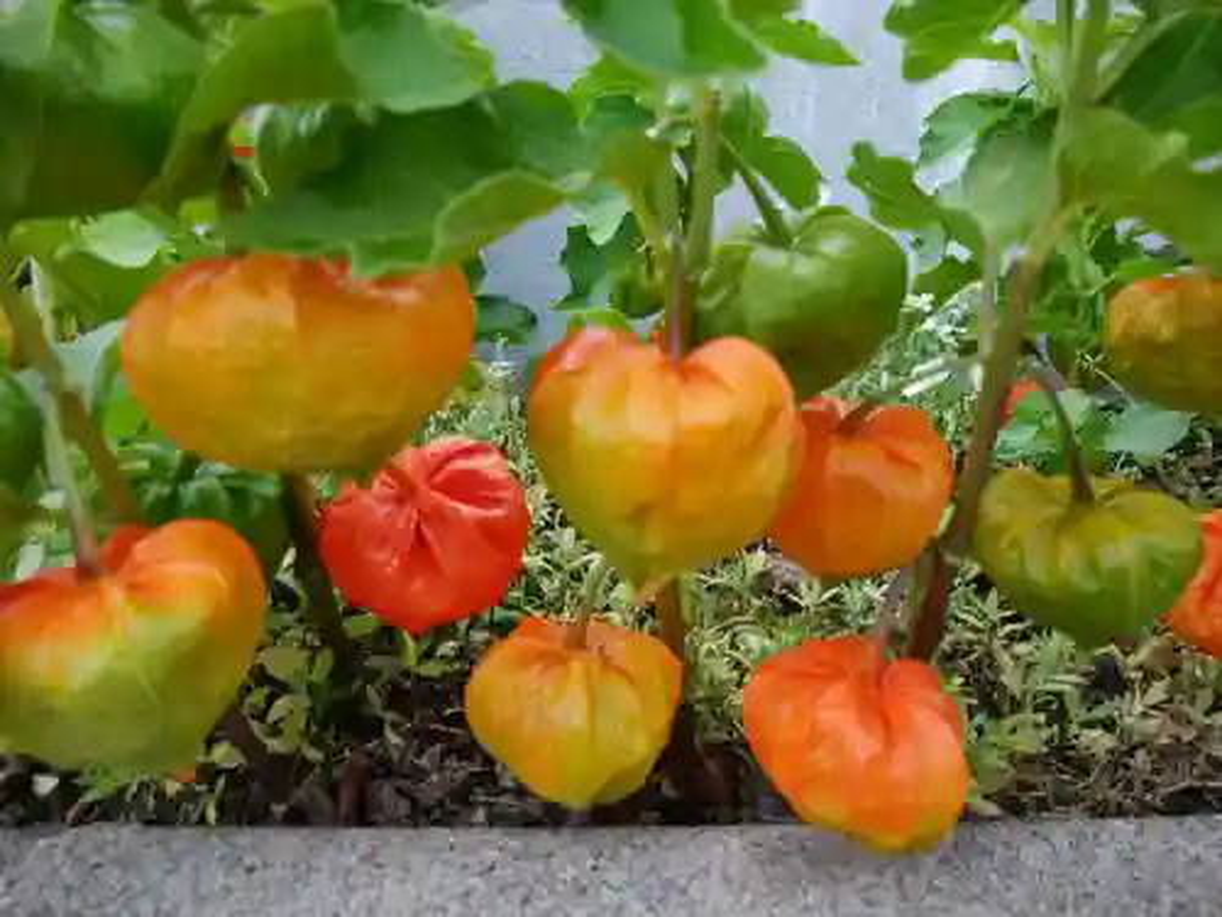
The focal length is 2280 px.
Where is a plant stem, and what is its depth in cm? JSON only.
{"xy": [697, 226], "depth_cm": 45.3}
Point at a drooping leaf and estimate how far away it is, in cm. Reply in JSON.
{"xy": [428, 182], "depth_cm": 40.5}
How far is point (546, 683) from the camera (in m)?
0.490
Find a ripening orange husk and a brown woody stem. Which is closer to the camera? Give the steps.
Ripening orange husk: at (296, 360), depth: about 40.0 cm
Brown woody stem: at (316, 575), depth: about 53.7 cm
Depths: 40.0 < 53.7
Closer: ripening orange husk
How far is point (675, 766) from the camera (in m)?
0.545
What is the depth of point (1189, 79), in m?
0.463
